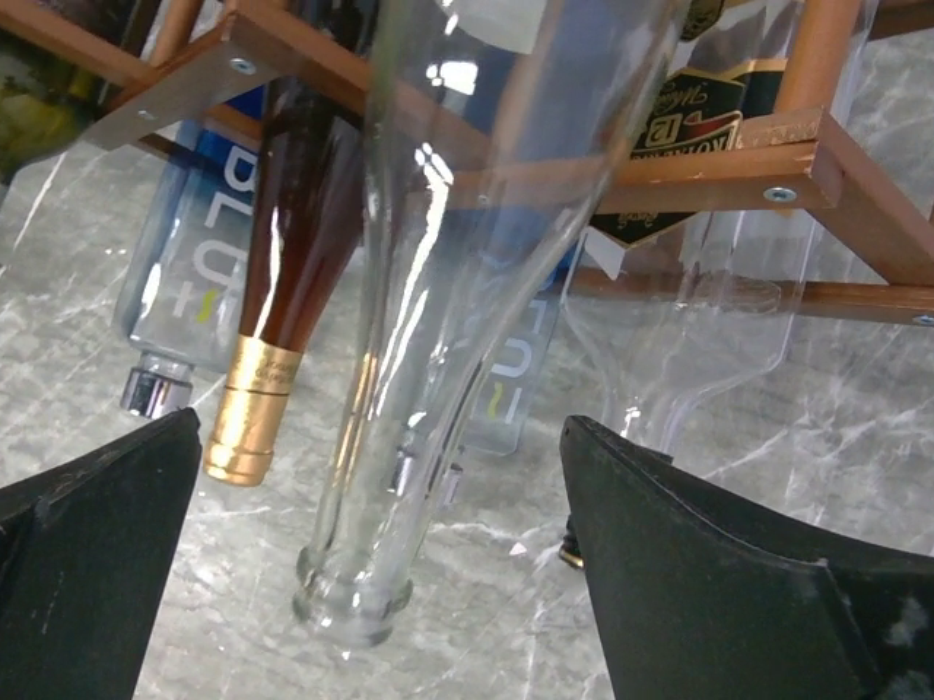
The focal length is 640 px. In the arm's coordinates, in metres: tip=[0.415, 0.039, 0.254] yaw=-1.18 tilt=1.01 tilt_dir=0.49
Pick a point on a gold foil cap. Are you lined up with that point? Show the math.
Gold foil cap: pixel (237, 458)
Spot straight below the gripper: (390, 427)
Error right in the picture ≈ -0.082 m
Error up in the picture ≈ -0.012 m
Picture right, in the arm's axes = (cos(yaw), sin(yaw)) = (cos(-1.18), sin(-1.18)) = (0.381, -0.925)
Picture up, in the arm's axes = (-sin(yaw), cos(yaw)) = (0.925, 0.381)
Move = error right × picture right + error up × picture up = -0.082 × (0.381, -0.925) + (-0.012) × (0.925, 0.381) = (-0.042, 0.071) m
Goal = tip + move = (0.415, 0.039) + (-0.042, 0.071) = (0.373, 0.110) m
Length of the move = √((-0.042)² + 0.071²) = 0.082 m
Lined up (within 0.02 m)? 0.082 ≥ 0.02, so no
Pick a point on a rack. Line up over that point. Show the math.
Rack: pixel (796, 166)
Spot straight below the gripper: (390, 427)
Error right in the picture ≈ 0.100 m
Error up in the picture ≈ 0.062 m
Picture right, in the arm's axes = (cos(yaw), sin(yaw)) = (cos(-1.18), sin(-1.18)) = (0.381, -0.925)
Picture up, in the arm's axes = (-sin(yaw), cos(yaw)) = (0.925, 0.381)
Move = error right × picture right + error up × picture up = 0.100 × (0.381, -0.925) + 0.062 × (0.925, 0.381) = (0.095, -0.069) m
Goal = tip + move = (0.415, 0.039) + (0.095, -0.069) = (0.510, -0.030) m
Length of the move = √(0.095² + (-0.069)²) = 0.117 m
Already lined up (within 0.02 m)? 0.117 ≥ 0.02, so no
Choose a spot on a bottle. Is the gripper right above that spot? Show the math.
Bottle: pixel (9, 98)
Spot straight below the gripper: (390, 427)
Error right in the picture ≈ -0.179 m
Error up in the picture ≈ 0.143 m
Picture right, in the arm's axes = (cos(yaw), sin(yaw)) = (cos(-1.18), sin(-1.18)) = (0.381, -0.925)
Picture up, in the arm's axes = (-sin(yaw), cos(yaw)) = (0.925, 0.381)
Move = error right × picture right + error up × picture up = -0.179 × (0.381, -0.925) + 0.143 × (0.925, 0.381) = (0.064, 0.220) m
Goal = tip + move = (0.415, 0.039) + (0.064, 0.220) = (0.479, 0.259) m
Length of the move = √(0.064² + 0.220²) = 0.229 m
Lined up (within 0.02 m)? 0.229 ≥ 0.02, so no
